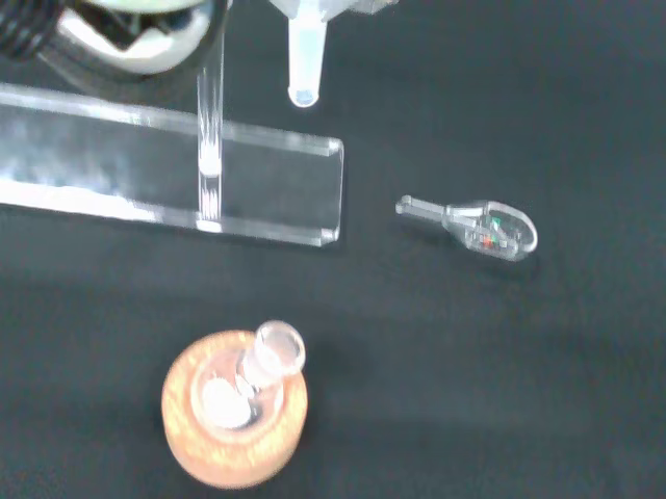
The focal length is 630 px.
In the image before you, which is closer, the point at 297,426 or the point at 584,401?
the point at 297,426

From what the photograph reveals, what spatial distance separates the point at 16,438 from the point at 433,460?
235 millimetres

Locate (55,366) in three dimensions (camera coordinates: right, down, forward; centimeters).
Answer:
(-16.5, 6.8, 37.8)

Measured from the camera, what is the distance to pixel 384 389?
401mm

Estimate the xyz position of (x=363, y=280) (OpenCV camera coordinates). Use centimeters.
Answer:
(2.0, 2.1, 44.7)

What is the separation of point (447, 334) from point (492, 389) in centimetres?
4.6

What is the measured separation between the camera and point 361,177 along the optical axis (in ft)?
1.659

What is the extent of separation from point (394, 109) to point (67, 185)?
0.276m

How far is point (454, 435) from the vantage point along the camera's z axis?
15.38 inches

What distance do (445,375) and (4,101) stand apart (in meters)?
0.387

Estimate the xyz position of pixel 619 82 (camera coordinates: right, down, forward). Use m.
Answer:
(0.281, -0.167, 0.635)

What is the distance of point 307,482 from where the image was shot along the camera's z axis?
361 millimetres

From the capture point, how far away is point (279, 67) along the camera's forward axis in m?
0.568

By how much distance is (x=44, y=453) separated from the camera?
0.348 metres

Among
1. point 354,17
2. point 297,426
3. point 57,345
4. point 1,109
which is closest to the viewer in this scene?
point 297,426

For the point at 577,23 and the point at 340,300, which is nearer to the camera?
the point at 340,300

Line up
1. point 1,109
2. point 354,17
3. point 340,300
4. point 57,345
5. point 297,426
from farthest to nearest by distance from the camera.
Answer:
point 354,17 → point 1,109 → point 340,300 → point 57,345 → point 297,426

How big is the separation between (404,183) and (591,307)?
0.550 feet

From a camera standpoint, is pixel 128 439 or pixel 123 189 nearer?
pixel 128 439

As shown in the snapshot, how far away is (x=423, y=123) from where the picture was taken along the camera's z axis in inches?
21.83

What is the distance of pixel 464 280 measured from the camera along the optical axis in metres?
0.461

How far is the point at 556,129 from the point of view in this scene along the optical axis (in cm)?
57.7

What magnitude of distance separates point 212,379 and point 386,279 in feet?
0.513
